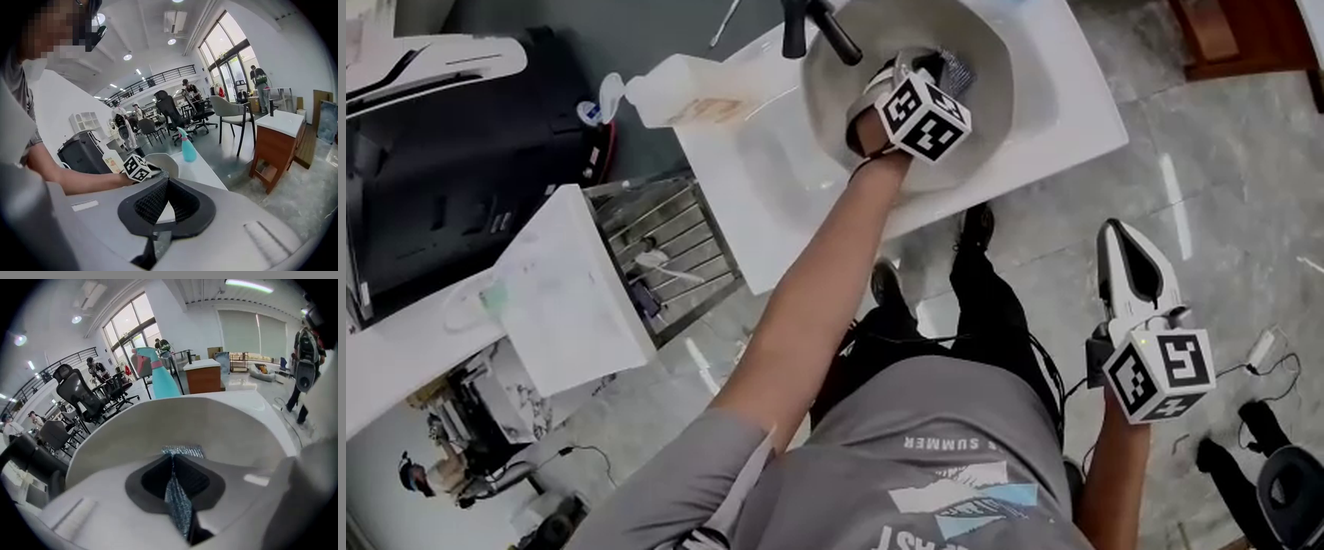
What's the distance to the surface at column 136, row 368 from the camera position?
832 mm

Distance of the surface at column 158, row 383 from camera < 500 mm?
yes

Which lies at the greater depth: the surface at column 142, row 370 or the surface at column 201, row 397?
the surface at column 142, row 370

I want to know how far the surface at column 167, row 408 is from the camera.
139 mm

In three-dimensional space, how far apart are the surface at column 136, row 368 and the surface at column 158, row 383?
872 mm

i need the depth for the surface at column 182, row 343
2574 mm

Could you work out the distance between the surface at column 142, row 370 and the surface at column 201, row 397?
930 mm

